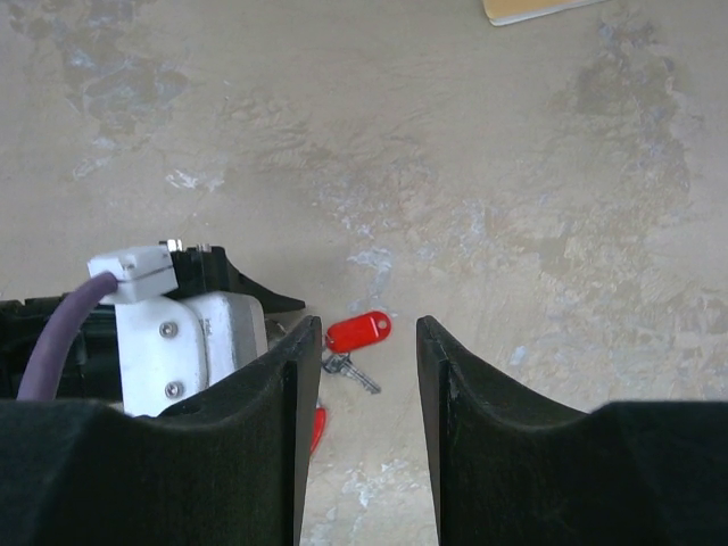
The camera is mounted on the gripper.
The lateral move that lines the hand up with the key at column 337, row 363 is 0.9 inches left.
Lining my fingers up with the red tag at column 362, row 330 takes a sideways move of 0.2 inches left.
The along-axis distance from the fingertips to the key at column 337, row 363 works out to 2.9 inches.
